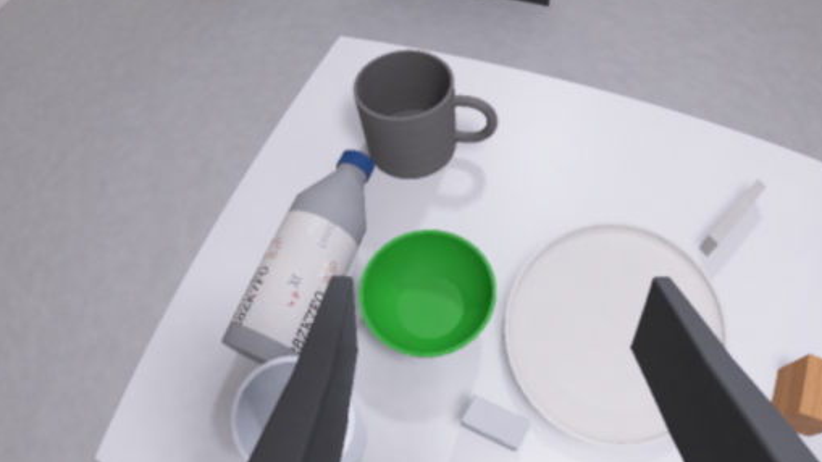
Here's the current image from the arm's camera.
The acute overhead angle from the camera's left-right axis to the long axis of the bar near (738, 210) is 36 deg.
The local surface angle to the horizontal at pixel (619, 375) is 0 deg.
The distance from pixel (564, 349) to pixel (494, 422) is 3.2 in.
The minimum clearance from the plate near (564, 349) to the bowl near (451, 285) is 0.6 in.
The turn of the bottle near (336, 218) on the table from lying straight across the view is 69 deg.
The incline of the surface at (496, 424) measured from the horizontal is 0 deg.
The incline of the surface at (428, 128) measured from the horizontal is 90 deg.
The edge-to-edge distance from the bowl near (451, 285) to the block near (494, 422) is 1.2 in.
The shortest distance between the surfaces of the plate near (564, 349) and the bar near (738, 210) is 0.8 in.
